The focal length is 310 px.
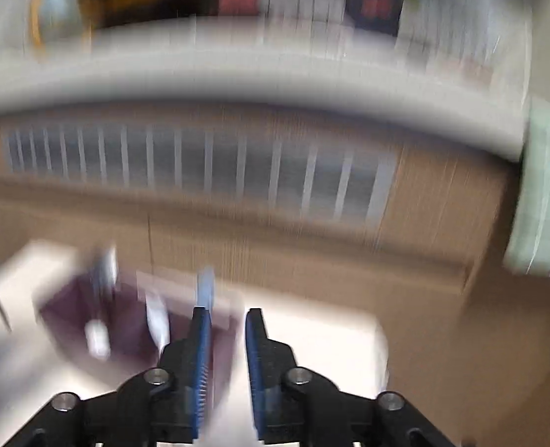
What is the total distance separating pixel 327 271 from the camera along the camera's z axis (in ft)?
1.262

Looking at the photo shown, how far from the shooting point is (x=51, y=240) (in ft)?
1.440

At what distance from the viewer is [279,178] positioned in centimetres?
33.5

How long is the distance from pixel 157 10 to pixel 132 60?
27.8cm

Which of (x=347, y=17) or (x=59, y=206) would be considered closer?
(x=59, y=206)

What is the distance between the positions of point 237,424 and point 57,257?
0.406 metres

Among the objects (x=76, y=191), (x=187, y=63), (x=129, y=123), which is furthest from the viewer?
(x=76, y=191)

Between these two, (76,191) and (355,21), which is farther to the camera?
(355,21)

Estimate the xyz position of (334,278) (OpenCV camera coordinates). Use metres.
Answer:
(0.078, 0.070, 0.387)

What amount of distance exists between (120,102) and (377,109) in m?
0.292

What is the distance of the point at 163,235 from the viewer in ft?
1.302

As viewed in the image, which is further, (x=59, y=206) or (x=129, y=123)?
(x=59, y=206)

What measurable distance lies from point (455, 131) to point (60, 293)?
1.391 feet

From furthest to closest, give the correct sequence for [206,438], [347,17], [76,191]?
[347,17], [76,191], [206,438]

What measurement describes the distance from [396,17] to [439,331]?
2.535 ft

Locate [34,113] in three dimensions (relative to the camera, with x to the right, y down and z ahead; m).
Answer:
(-0.349, -0.174, 0.329)

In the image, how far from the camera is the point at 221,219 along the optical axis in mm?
373

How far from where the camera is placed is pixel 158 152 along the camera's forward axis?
1.112 ft

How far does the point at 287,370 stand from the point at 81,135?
1.313 ft

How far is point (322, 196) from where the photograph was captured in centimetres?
33.8

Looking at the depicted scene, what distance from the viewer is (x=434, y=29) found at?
2.125 ft

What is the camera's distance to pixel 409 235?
13.47 inches

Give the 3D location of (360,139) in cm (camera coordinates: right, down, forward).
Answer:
(9.1, -8.8, 30.3)
